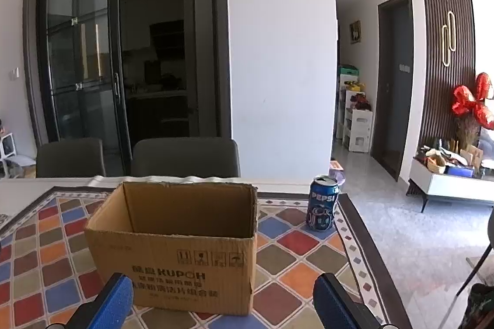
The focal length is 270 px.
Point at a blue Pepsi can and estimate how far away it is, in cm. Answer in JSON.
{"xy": [324, 189], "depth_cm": 52.1}
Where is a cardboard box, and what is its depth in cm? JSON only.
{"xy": [183, 241], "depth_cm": 31.2}
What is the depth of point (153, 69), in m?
2.735
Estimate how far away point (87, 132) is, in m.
1.794
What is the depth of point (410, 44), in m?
2.043
